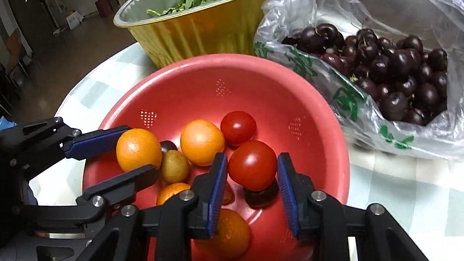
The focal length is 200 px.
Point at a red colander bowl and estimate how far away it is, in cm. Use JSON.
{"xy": [296, 122], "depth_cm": 15.1}
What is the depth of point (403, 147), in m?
0.10
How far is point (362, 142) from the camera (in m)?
0.16
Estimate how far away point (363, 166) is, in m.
0.15
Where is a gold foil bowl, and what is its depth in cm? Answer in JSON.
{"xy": [224, 25], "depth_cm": 19.1}
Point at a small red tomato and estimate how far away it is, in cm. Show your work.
Pixel: (237, 125)
Opposite edges: (223, 134), (254, 119)
Size in the image = √((254 - 223)² + (134 - 119)²) = 34 px
Actual size ≈ 2.9 cm
Distance = focal length × actual size / size in the image = 200 × 2.9 / 34 = 17.1 cm
